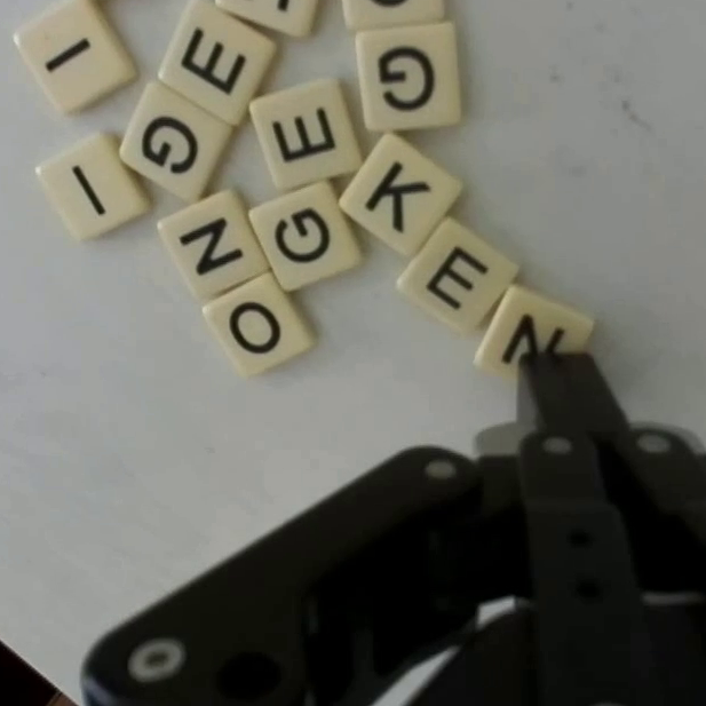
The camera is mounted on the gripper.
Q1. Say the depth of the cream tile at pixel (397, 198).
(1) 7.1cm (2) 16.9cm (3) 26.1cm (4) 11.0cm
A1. 2

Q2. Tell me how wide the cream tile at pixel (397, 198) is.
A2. 1.9cm

